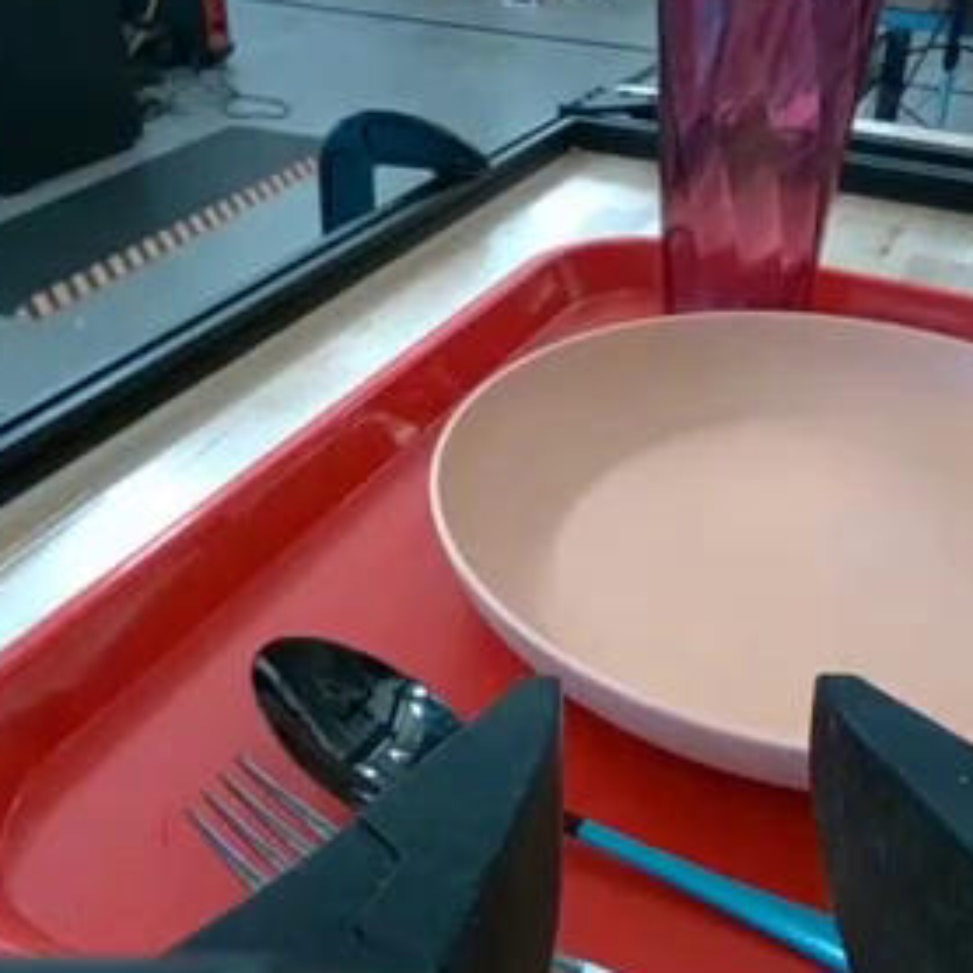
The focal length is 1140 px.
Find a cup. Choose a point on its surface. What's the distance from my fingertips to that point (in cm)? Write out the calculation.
Where the fingertips would meet: pixel (703, 732), depth ≈ 11.0 cm
Cup: pixel (768, 5), depth ≈ 40.3 cm
Ahead = object depth - fingertip depth = 40.3 - 11.0 = 29.3 cm
Right of the fingertips ≈ 5.0 cm
Down from the fingertips ≈ -20.8 cm
Straight-line distance = √(ahead² + right² + down²) = √(29.3² + 5.0² + (-20.8)²) = 36.3 cm
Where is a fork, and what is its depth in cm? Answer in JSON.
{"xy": [267, 817], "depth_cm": 27.9}
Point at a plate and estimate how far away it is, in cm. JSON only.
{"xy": [768, 502], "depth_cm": 39.6}
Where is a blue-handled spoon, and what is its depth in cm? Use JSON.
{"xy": [355, 715], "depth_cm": 27.9}
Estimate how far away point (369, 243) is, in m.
0.57
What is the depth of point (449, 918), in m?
0.06
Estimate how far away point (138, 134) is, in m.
3.46
